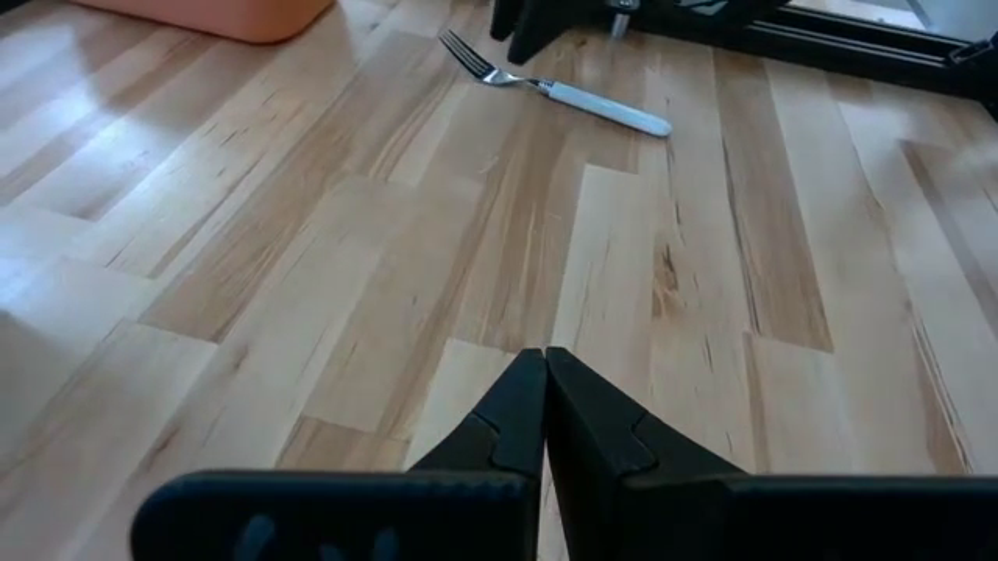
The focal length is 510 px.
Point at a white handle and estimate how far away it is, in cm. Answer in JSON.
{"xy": [583, 100], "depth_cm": 33.9}
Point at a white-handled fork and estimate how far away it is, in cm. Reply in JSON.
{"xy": [490, 75], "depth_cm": 35.7}
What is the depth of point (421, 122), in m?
0.32
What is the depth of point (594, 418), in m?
0.07
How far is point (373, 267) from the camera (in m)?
0.24
